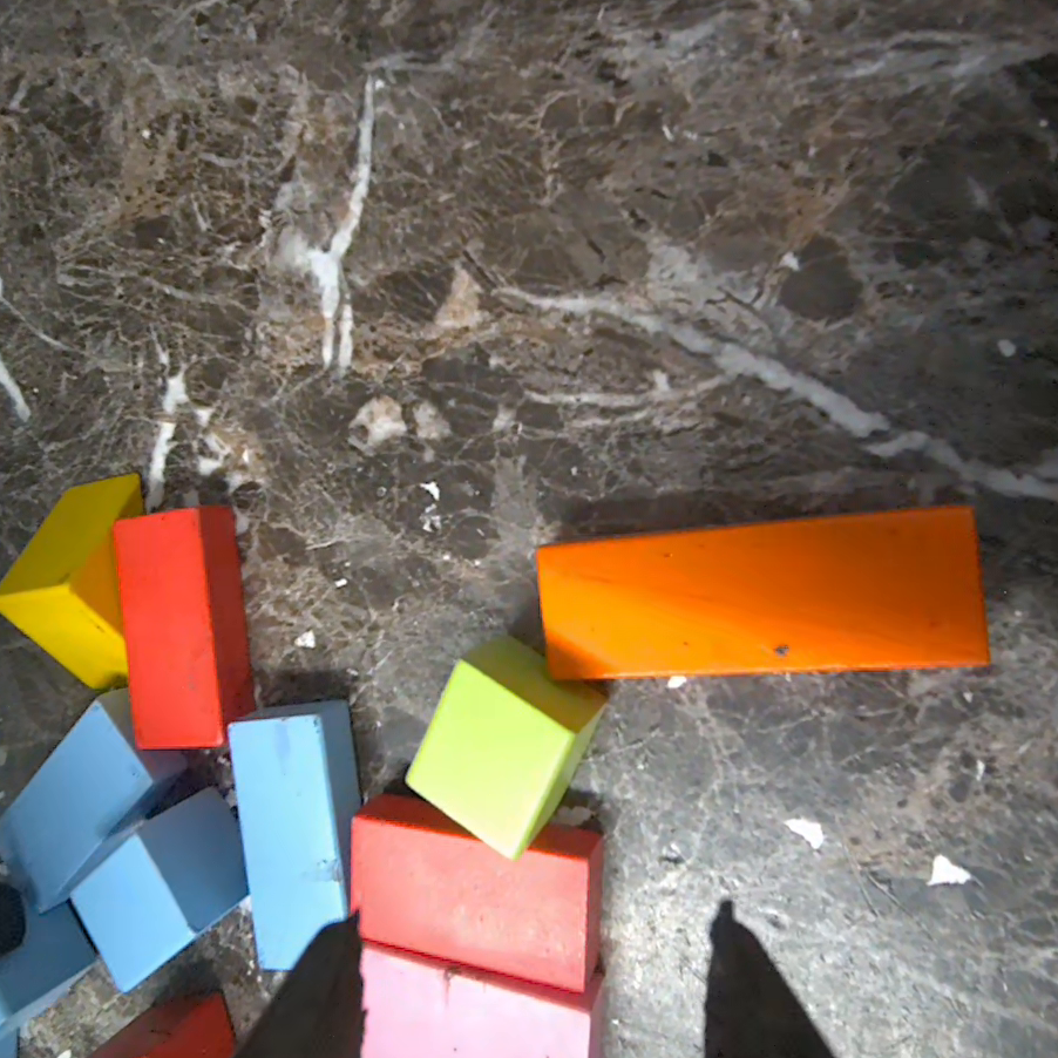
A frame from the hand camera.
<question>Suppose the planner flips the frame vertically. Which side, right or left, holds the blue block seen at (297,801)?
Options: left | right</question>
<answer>left</answer>
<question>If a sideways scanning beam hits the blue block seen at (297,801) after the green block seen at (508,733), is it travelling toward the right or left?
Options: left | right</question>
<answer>left</answer>
